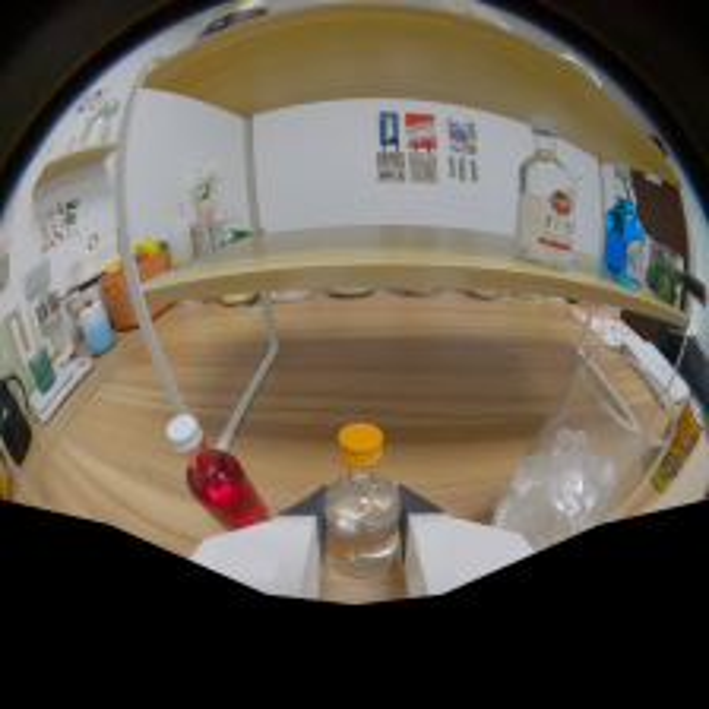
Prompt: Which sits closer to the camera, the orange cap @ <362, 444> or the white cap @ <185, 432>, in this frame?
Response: the orange cap

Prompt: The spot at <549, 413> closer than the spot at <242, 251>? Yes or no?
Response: no

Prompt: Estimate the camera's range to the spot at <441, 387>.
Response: 29.0 centimeters

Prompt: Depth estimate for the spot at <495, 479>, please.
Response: 18.4 centimeters

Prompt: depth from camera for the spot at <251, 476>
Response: 20.0 centimeters

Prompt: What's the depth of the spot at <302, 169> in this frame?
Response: 154.1 centimeters

